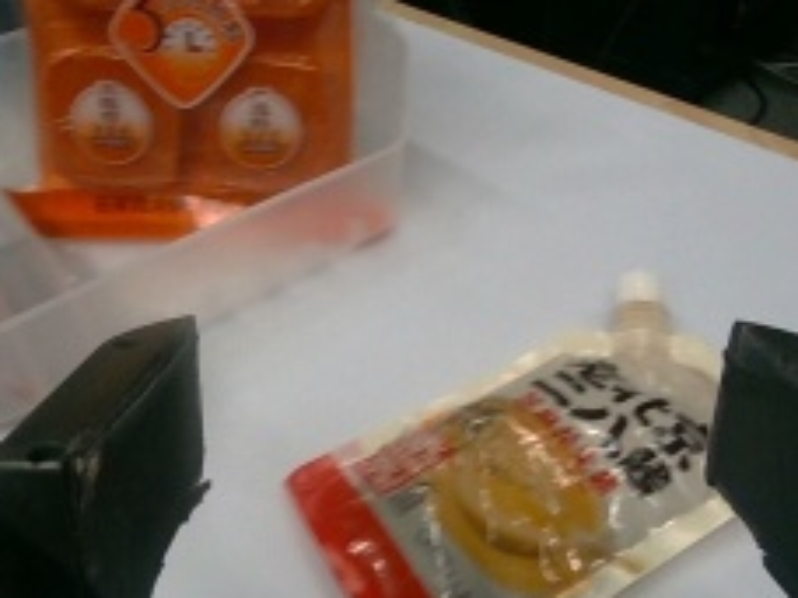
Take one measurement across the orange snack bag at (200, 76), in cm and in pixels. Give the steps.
Actual span ≈ 14.1 cm
Edges: (36, 76), (351, 76)
Span in pixels = 351 - 36 = 315 px
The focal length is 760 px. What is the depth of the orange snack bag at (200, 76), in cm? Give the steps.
Depth = focal length * actual span / span in pixels = 760 * 14.1 / 315 = 34.0 cm
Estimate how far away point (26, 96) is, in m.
0.355
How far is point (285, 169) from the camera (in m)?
0.353
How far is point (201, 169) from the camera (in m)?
0.356
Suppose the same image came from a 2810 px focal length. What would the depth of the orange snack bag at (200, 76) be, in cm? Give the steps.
Depth = focal length * actual span / span in pixels = 2810 * 14.1 / 315 = 125.8 cm
